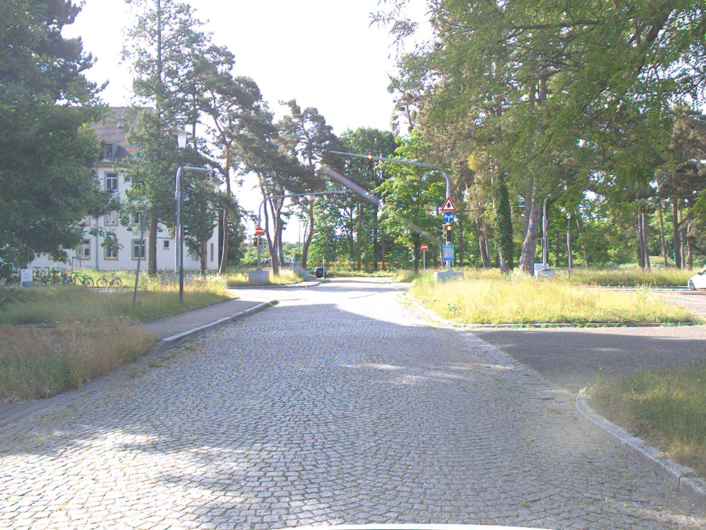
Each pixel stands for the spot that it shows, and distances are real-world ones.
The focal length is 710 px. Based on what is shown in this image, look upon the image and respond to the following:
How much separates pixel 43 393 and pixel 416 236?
6049 cm

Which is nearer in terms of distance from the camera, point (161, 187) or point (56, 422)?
point (56, 422)

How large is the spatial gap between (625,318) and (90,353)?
1372 centimetres

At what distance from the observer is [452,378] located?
386 inches

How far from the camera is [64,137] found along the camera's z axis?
11.9 metres

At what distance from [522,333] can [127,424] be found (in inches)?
419

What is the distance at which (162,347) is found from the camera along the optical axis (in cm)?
1343

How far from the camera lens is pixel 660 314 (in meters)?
18.7

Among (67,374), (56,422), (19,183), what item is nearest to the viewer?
(56,422)

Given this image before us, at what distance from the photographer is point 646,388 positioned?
25.7ft

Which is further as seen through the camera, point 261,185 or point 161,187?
point 261,185

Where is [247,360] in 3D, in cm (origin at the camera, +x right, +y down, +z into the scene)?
(-172, 148, 1169)

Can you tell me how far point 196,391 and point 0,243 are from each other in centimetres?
394

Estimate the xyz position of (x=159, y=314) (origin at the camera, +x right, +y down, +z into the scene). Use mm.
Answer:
(-5278, 1274, 19701)

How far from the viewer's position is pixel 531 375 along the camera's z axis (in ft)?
34.3

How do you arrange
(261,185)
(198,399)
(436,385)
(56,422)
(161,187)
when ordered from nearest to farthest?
(56,422)
(198,399)
(436,385)
(161,187)
(261,185)

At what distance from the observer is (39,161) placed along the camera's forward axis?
456 inches

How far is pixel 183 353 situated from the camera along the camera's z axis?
1293 centimetres

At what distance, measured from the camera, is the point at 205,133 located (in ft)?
177

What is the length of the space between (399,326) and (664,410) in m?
11.5

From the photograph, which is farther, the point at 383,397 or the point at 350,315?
the point at 350,315

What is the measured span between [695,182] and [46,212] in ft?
194

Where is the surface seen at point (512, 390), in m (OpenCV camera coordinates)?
(2.02, 1.51, 8.93)
